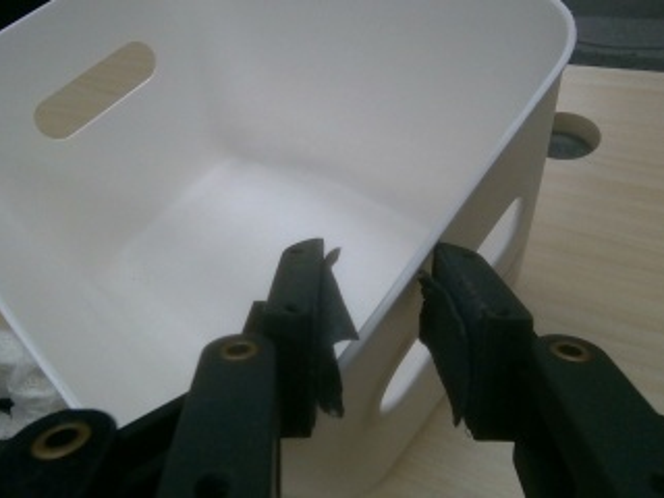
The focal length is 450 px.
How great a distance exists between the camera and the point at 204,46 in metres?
0.305

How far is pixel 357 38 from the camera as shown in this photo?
0.240 meters

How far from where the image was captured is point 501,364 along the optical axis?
0.071 m

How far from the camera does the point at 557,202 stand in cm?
27.8

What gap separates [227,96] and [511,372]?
298 mm

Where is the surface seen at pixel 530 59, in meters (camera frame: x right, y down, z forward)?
(0.081, -0.077, 0.182)

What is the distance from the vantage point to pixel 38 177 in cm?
26.9

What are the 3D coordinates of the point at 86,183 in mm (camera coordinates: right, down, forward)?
(-157, -42, 288)

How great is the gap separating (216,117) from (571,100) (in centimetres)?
25.8

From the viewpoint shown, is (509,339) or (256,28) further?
(256,28)

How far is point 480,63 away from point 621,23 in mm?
1537

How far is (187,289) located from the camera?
283 millimetres

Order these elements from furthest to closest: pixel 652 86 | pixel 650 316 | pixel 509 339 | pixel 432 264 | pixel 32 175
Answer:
pixel 652 86 → pixel 32 175 → pixel 650 316 → pixel 432 264 → pixel 509 339

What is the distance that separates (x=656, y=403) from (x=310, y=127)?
244 millimetres

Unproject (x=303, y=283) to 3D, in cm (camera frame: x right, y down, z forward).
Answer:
(-0.5, 0.6, 8.4)

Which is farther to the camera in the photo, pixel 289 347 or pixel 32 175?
pixel 32 175

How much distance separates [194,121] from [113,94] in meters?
0.201

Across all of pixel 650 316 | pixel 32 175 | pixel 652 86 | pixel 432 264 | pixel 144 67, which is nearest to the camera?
pixel 432 264

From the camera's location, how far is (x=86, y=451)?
54 millimetres

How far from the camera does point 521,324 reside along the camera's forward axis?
0.070 meters

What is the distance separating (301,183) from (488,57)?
153 mm

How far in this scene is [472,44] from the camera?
20.0 centimetres

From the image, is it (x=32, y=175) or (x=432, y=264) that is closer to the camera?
(x=432, y=264)
